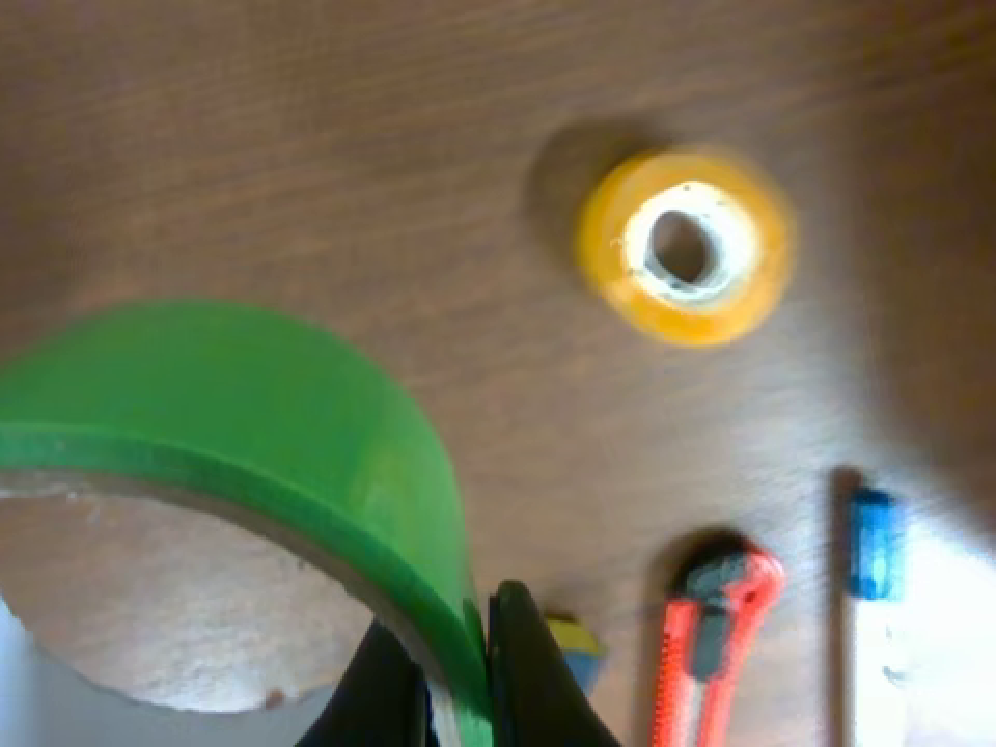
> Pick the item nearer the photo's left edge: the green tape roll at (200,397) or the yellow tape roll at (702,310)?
the green tape roll
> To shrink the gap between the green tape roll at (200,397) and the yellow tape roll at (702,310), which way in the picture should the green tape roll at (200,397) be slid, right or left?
right
